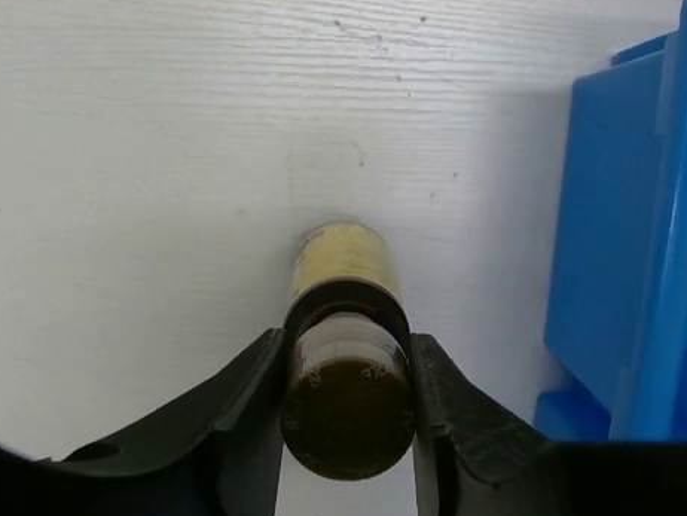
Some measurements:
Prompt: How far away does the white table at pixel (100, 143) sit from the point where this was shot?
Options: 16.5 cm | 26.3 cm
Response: 26.3 cm

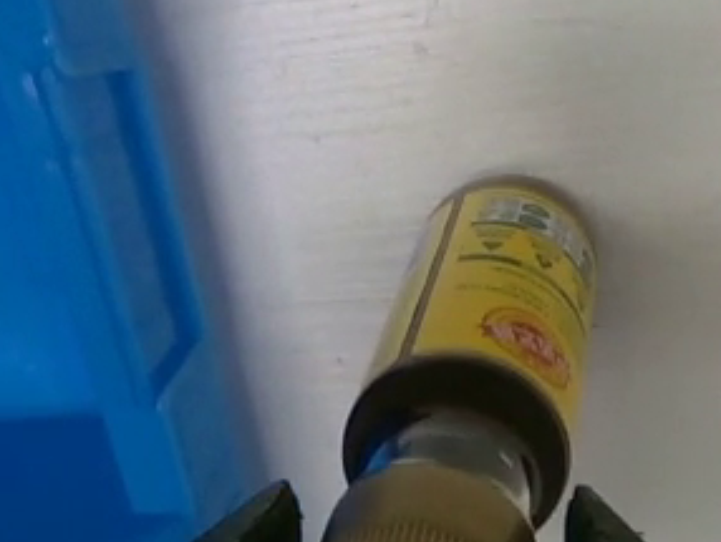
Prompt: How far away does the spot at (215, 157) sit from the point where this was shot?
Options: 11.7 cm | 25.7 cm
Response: 25.7 cm

